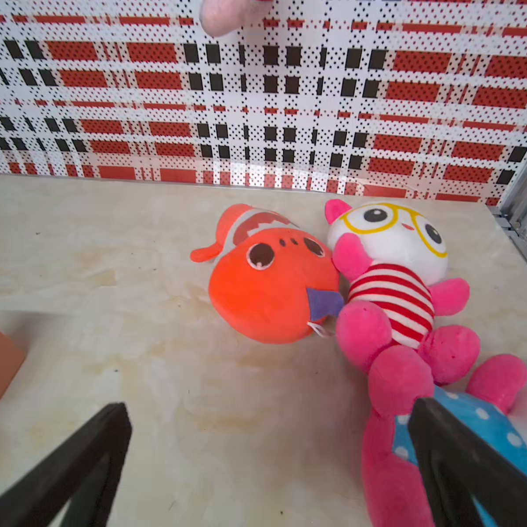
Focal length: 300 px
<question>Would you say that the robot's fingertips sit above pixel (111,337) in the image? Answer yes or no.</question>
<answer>no</answer>
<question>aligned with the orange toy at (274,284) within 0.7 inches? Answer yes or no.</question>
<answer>no</answer>
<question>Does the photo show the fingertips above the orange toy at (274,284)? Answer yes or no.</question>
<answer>no</answer>
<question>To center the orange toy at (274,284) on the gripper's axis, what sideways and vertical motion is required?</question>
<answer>right: 0.2 inches; down: 1.3 inches</answer>
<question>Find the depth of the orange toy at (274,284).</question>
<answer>9.2 inches</answer>
